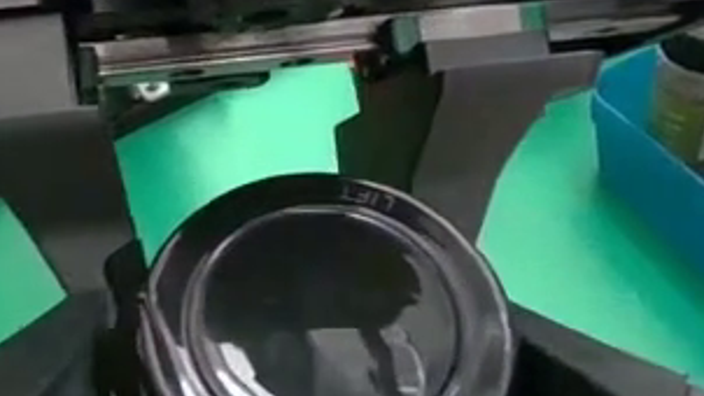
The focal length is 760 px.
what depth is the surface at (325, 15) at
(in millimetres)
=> 120 mm
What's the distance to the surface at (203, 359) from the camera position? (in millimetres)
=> 85 mm
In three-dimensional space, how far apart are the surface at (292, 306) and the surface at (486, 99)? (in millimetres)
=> 58 mm
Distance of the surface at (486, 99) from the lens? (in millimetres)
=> 132 mm
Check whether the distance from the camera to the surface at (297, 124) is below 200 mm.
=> No
